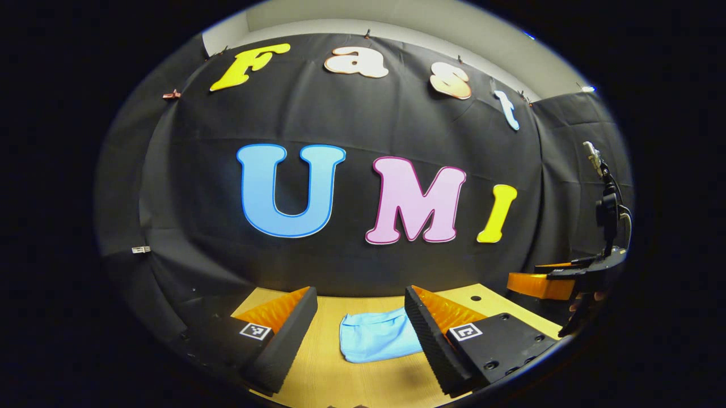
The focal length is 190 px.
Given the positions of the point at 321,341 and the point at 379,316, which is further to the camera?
the point at 379,316

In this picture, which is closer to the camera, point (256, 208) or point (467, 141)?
point (256, 208)

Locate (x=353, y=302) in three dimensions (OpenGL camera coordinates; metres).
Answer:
(-0.034, -0.442, -0.652)

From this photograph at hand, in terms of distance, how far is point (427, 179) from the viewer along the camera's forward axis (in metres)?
0.536

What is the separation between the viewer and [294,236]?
1.662ft

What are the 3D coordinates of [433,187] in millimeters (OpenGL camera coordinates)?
(225, 70, -536)

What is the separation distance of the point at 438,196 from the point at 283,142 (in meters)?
0.509

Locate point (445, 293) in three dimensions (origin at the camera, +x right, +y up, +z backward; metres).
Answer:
(0.368, -0.432, -0.655)

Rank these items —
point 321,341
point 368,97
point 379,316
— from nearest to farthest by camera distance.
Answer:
point 321,341 → point 368,97 → point 379,316

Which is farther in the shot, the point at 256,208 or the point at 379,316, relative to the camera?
the point at 379,316

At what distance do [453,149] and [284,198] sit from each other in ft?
1.883

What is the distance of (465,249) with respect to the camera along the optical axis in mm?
608

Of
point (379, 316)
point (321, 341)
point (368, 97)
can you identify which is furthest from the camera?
point (379, 316)

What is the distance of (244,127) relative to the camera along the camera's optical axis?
42.7 centimetres

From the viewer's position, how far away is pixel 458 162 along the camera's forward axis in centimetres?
54.7

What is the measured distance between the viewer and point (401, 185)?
52.1 cm

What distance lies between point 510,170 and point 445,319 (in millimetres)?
829

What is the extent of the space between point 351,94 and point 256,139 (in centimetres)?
33.4

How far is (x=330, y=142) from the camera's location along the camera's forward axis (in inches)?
19.11

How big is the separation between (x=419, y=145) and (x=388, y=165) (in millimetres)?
134

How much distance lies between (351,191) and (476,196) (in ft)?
1.492

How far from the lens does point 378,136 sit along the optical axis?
50.5 cm

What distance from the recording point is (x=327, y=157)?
0.485m
